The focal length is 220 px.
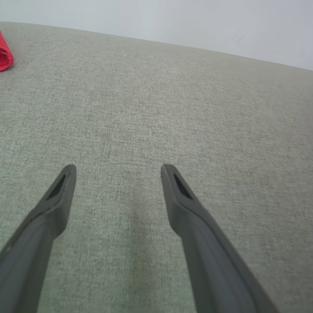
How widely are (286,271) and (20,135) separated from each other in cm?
20.3

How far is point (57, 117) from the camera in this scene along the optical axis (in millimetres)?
169

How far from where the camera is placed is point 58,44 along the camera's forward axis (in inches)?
10.48

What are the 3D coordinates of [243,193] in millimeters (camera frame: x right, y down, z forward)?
(62, 27, 168)

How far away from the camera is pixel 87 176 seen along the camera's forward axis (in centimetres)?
14.2

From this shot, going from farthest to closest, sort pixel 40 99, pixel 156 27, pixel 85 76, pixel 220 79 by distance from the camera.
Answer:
pixel 156 27
pixel 220 79
pixel 85 76
pixel 40 99

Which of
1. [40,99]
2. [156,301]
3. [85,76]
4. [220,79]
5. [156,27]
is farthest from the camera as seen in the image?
[156,27]

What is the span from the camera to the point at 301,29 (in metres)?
0.59

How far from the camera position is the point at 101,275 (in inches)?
4.35

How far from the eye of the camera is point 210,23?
0.56 metres

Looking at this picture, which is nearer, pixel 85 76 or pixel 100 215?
pixel 100 215

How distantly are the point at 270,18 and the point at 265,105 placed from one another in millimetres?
437

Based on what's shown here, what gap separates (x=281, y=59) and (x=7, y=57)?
2.174ft

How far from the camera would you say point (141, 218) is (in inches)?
5.30

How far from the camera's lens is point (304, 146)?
227 millimetres

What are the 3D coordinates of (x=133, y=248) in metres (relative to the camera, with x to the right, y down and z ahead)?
(-0.013, 0.054, 0.123)

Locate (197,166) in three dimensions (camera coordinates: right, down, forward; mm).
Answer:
(30, 8, 173)

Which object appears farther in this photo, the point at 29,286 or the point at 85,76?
the point at 85,76

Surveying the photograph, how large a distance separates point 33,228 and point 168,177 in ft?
0.20

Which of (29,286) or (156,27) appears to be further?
(156,27)

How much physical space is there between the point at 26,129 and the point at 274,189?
0.20 metres

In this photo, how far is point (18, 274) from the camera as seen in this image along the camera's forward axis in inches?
2.08

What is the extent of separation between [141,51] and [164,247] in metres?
0.27
